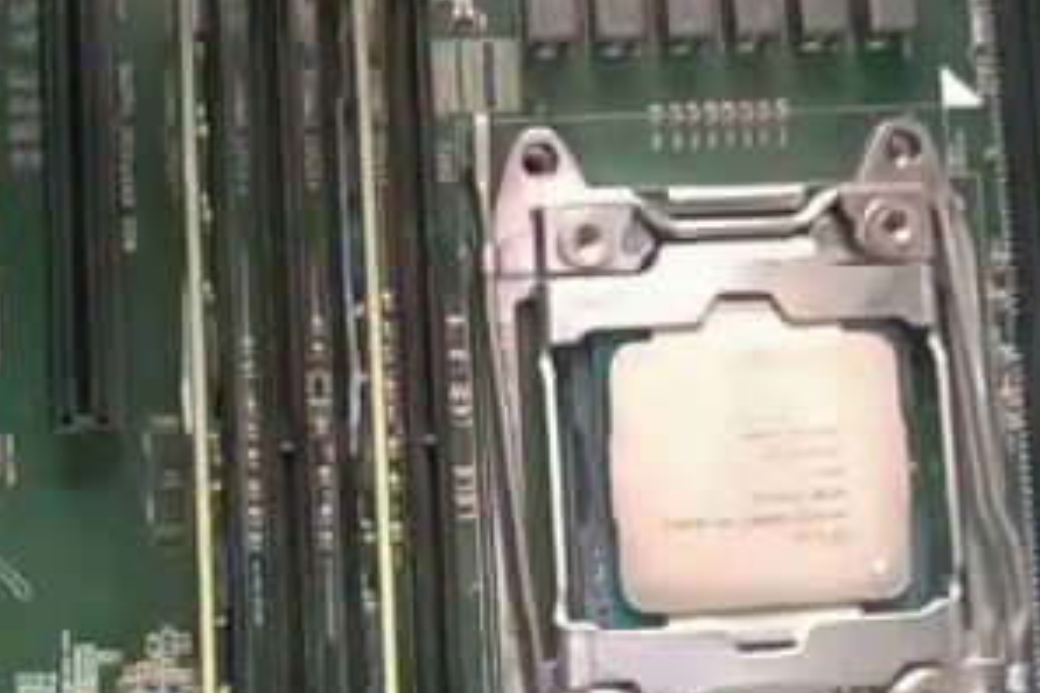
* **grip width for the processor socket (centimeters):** 4.4
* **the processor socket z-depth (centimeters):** 19.9
